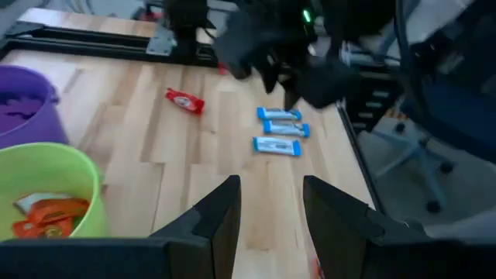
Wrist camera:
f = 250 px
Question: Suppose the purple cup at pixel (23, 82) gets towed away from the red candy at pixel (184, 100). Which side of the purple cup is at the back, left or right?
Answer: right

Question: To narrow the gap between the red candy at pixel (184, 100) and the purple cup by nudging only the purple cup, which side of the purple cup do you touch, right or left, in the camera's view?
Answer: left

